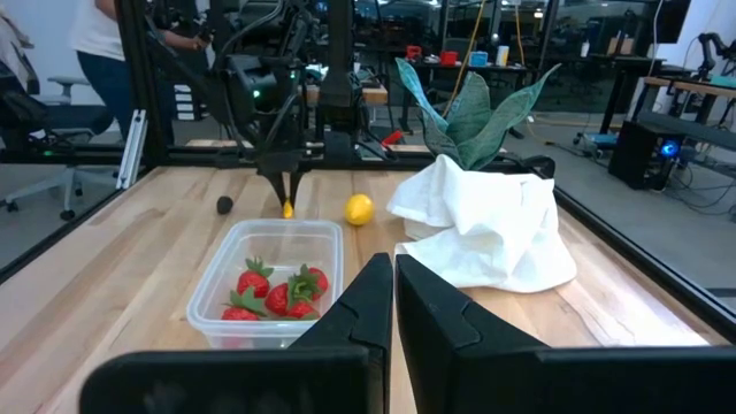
(1) What is the depth value of the point at [409, 46]?
Solution: 4.17 meters.
(2) How far away does the point at [667, 159] sit from the point where this was shot?
Solution: 2.83 meters.
(3) how about the point at [567, 112], is it farther than 2.9 meters from the camera
Return a boolean.
Solution: True
